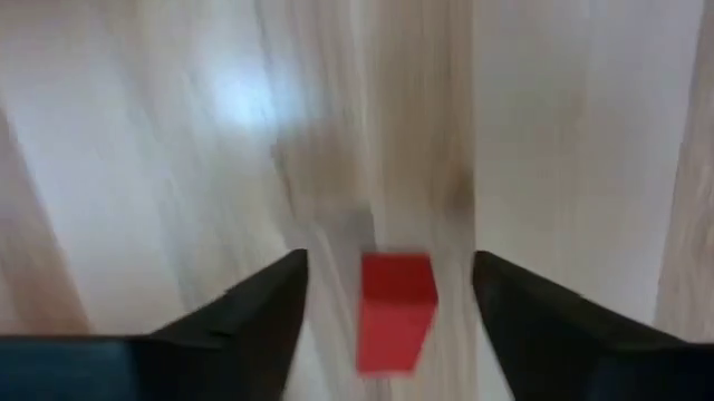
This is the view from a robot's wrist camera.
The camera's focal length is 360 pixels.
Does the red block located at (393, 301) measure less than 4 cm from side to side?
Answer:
yes
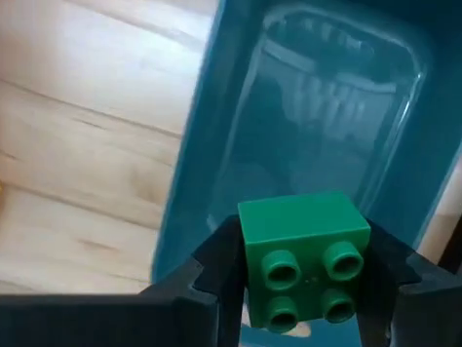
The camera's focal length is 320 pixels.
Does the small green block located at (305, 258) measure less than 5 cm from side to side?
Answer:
yes
